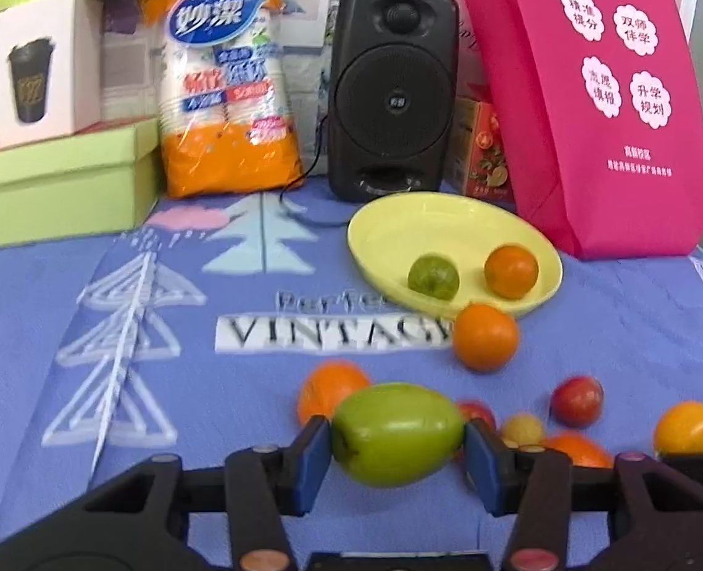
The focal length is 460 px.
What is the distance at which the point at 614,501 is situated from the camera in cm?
7.7

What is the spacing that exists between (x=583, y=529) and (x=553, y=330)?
17.1 centimetres

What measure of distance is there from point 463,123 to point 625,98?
196mm

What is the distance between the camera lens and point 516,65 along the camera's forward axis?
399mm

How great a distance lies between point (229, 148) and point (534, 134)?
0.982ft

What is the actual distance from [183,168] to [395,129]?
8.51 inches

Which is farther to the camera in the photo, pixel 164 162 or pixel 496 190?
pixel 496 190

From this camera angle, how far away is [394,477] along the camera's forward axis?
0.136 meters

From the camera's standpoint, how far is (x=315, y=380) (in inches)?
8.65

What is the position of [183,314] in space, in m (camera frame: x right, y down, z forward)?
(-0.114, 0.018, 0.298)

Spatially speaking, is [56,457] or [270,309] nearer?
[56,457]

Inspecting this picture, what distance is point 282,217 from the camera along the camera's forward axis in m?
0.432

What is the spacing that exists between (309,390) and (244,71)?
0.354m

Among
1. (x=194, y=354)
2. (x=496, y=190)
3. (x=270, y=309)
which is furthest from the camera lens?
(x=496, y=190)

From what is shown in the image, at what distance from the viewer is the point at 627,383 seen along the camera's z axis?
0.270 m

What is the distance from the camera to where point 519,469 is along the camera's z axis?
0.096m

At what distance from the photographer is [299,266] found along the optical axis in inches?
14.43

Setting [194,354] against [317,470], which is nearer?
[317,470]

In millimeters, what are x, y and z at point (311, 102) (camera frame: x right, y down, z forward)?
(-52, -225, 534)

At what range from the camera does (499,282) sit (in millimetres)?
335

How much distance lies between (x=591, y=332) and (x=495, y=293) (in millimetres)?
83

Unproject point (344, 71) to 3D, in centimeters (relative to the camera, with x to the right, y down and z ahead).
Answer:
(-1.1, -20.7, 41.1)

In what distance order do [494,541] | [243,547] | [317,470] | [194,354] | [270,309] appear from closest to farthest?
[243,547]
[317,470]
[494,541]
[194,354]
[270,309]
